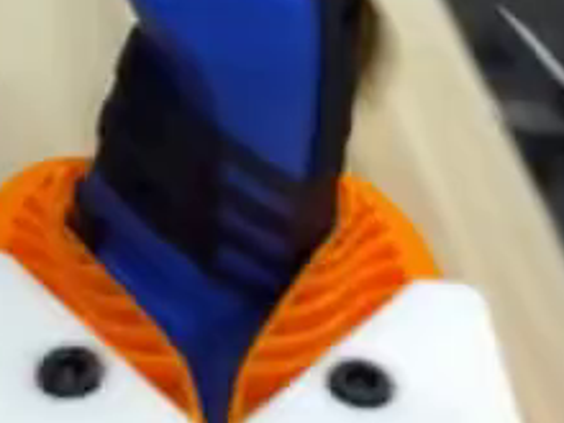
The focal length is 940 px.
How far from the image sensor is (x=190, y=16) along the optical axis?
161 millimetres

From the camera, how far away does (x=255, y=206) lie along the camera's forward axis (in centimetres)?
17.1

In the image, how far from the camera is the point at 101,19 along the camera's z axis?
612 millimetres

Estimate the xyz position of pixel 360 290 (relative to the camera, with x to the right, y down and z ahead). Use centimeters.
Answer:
(1.3, 1.3, 16.1)

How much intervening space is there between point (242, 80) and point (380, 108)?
1.712ft

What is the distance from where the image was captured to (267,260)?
0.173 m

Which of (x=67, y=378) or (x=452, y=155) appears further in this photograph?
(x=452, y=155)

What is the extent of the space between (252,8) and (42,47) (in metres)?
0.453

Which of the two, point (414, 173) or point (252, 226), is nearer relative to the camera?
point (252, 226)

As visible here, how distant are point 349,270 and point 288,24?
0.044 metres

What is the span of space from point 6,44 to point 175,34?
0.446 metres

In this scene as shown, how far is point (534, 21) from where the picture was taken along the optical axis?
1962mm

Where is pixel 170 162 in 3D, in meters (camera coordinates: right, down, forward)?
(-0.020, -0.009, 0.170)

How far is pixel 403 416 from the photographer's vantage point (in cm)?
13.5

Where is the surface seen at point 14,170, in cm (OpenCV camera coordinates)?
(-15.7, -2.4, 53.7)

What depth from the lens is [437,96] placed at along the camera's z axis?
70.7 cm

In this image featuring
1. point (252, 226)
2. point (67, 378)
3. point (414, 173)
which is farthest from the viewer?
point (414, 173)

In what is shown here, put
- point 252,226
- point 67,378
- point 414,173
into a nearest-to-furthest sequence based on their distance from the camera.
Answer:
point 67,378
point 252,226
point 414,173

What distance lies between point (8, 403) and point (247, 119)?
0.066m

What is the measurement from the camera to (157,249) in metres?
0.174

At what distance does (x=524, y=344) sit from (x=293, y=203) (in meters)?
0.497

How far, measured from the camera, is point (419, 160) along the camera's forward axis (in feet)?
2.198
